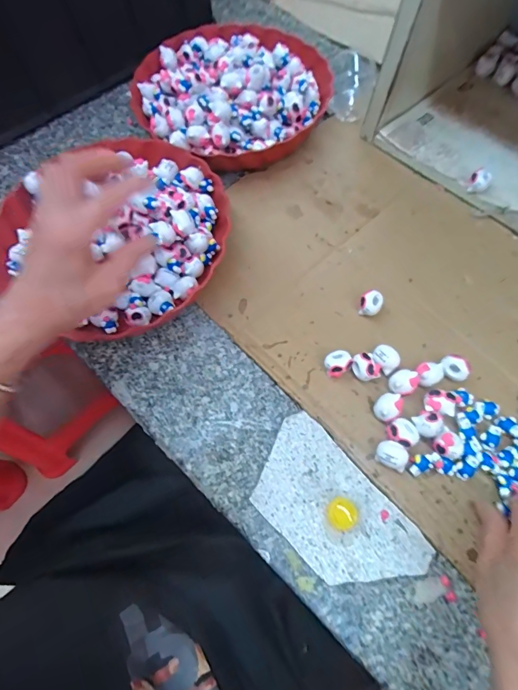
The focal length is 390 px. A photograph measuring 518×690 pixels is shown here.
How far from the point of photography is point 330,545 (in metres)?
0.32

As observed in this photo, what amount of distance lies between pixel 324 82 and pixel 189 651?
2.030 feet

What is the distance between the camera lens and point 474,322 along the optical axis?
1.311ft

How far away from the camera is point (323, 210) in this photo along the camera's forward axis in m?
0.46

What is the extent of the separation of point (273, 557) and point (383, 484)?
112mm

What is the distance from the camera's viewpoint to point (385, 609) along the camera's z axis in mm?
311

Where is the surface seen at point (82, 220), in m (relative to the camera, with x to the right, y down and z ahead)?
(-0.121, -0.085, 0.268)

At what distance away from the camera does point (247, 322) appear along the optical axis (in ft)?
1.33

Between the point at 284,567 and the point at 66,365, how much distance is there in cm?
116.7

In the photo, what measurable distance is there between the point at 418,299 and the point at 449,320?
1.45 inches

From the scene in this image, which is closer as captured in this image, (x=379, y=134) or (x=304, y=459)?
(x=304, y=459)

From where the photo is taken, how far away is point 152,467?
1.536ft

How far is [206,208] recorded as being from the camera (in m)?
0.42

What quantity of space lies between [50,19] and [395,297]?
518 millimetres

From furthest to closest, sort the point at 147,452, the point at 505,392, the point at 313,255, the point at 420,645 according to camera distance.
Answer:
the point at 147,452
the point at 313,255
the point at 505,392
the point at 420,645

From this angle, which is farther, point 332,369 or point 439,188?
point 439,188

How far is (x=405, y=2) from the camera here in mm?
365

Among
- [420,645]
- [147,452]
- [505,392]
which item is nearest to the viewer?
[420,645]

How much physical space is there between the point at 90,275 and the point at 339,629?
1.080ft

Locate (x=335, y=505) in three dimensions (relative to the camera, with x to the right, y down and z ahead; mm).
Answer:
(64, 136, 331)

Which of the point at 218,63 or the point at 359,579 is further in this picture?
the point at 218,63

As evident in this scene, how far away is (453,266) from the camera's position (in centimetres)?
42.5

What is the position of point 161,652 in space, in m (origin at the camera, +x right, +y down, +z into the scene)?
(-0.075, 0.236, 0.300)
